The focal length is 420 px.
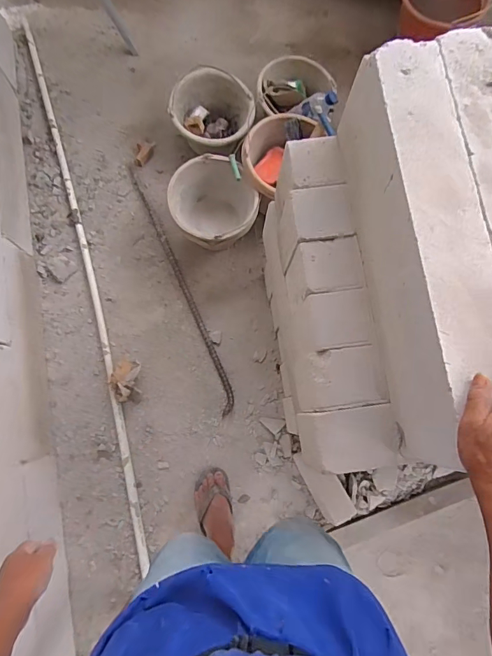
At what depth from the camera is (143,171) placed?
4.521 feet

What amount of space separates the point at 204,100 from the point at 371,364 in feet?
3.442

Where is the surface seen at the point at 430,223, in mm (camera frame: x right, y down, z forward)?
(238, -134, 546)

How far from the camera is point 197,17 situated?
1.507m

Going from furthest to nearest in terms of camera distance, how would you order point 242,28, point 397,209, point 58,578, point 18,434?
point 242,28
point 58,578
point 18,434
point 397,209

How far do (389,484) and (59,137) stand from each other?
1.488 m

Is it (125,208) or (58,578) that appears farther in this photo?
(125,208)

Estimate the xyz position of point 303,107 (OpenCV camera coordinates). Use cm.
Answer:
(16.8, -65.1, 124.9)

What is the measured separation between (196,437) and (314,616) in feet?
2.874

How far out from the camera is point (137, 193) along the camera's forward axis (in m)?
1.379

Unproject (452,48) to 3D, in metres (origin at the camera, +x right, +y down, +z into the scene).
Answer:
(0.293, -0.395, 0.600)

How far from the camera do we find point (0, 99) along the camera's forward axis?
1.260 meters

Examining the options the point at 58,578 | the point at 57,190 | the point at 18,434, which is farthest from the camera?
the point at 57,190

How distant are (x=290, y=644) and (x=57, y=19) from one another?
6.175ft

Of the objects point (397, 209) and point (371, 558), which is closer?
point (397, 209)

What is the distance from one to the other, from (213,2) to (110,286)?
1091mm

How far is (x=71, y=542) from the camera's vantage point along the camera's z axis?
1191 millimetres

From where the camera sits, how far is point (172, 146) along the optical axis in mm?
1462

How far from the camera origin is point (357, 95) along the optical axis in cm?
66.5

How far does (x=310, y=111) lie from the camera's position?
1.230m

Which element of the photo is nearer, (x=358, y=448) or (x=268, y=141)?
(x=358, y=448)

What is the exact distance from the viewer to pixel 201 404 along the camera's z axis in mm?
1287

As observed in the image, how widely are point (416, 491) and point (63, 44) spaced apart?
185.7 cm
